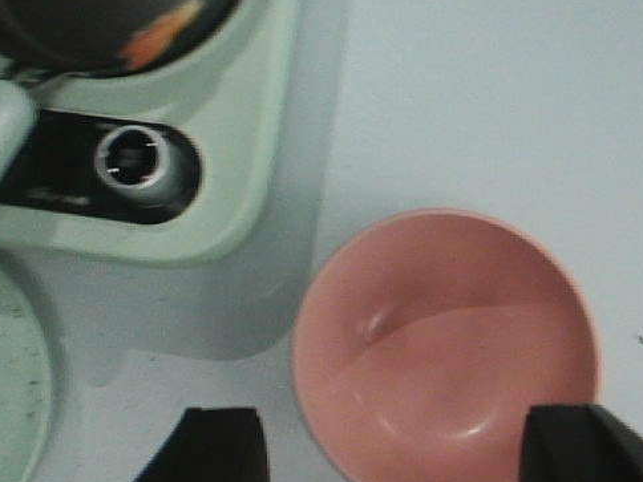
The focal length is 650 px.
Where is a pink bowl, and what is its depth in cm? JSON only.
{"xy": [443, 361], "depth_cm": 33.4}
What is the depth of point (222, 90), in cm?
32.1
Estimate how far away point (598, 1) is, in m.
0.384
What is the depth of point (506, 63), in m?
0.380
